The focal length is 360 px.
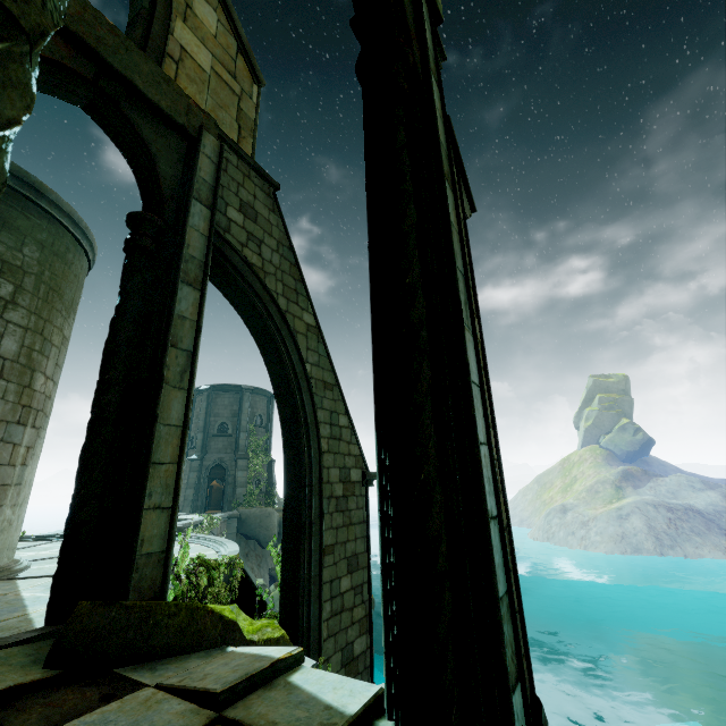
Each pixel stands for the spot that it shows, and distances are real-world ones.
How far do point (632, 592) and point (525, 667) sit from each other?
3745cm

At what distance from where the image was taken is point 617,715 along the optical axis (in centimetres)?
2234

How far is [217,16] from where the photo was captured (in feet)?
23.8

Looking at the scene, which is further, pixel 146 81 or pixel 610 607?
pixel 610 607

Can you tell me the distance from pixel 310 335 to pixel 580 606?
3558cm

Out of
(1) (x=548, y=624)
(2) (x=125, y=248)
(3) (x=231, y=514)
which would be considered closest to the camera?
(2) (x=125, y=248)

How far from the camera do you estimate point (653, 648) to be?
25469mm

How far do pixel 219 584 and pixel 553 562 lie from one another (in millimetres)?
42817

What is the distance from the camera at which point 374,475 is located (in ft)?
29.2

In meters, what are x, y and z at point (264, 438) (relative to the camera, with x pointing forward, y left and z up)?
(30.47, 8.24, -6.33)

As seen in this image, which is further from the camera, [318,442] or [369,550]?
[369,550]

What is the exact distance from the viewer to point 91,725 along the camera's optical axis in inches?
87.6

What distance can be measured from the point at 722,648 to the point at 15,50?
38060 mm

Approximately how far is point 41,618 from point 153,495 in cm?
210

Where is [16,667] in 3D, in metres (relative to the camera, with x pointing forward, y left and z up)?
(2.88, 2.75, -2.42)

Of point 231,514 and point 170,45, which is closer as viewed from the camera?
point 170,45

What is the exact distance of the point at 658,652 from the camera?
25.1 m

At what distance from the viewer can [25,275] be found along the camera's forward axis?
7602 mm

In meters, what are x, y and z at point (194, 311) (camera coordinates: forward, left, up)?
(5.41, 2.51, 0.77)

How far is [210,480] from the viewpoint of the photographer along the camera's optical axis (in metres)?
27.6

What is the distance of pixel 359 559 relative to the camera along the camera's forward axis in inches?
309

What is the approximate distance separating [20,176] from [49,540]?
11.7m

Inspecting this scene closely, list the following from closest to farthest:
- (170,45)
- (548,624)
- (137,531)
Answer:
(137,531)
(170,45)
(548,624)
